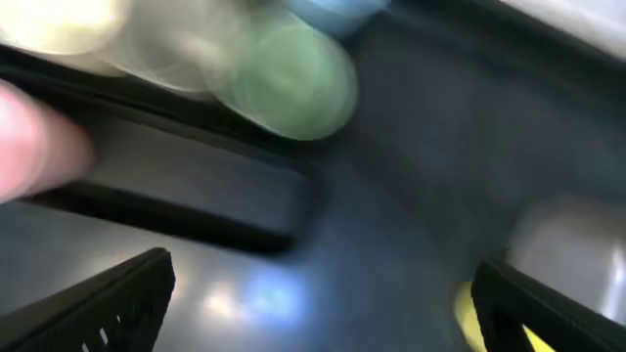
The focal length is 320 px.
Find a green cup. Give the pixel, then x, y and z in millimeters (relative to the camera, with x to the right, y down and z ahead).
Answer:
(294, 82), at (-10, -76, 255)

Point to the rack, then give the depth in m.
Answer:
(187,186), 0.278 m

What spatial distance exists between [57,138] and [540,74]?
477mm

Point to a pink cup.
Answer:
(29, 147)

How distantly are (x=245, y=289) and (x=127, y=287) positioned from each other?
0.219 m

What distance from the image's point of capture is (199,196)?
27.9 centimetres

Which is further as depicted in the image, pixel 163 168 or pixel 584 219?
pixel 584 219

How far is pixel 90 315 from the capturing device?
2.82 inches

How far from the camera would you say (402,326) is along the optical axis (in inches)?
12.69

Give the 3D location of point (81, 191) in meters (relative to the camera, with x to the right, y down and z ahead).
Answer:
(-0.187, 0.012, 0.260)

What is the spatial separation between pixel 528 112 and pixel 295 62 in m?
0.288

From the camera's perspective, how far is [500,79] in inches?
13.99

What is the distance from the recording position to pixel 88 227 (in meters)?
0.262

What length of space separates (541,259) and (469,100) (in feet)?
0.665

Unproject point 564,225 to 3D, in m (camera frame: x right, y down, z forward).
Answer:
(0.305, 0.057, 0.371)

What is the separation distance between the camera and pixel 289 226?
29.8 centimetres

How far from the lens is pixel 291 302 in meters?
0.298

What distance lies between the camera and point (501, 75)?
35.6cm
